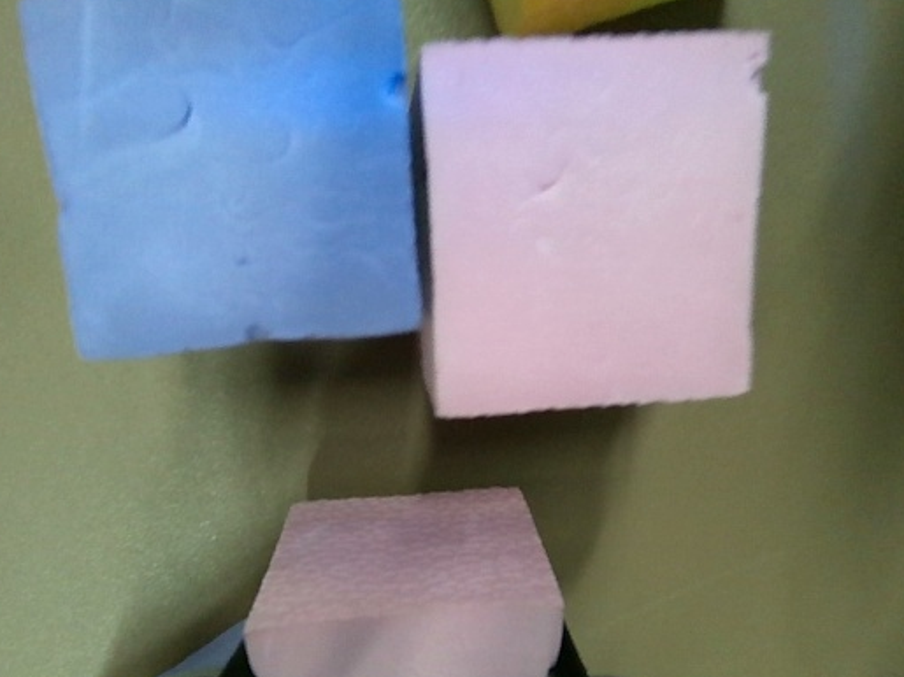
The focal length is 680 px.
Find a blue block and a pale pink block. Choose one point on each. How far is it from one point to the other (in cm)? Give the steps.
Blue block: pixel (223, 118), depth ≈ 11.1 cm
Pale pink block: pixel (597, 162), depth ≈ 11.6 cm
Offset in the image plane ≈ 6.2 cm
Depth offset = 11.6 - 11.1 = 0.5 cm
Distance = sqrt(offset in the image plane^2 + depth offset^2) = sqrt(6.2^2 + 0.5^2) = 6.2 cm
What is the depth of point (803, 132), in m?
0.178
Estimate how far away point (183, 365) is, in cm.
17.5
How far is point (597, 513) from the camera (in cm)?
19.4
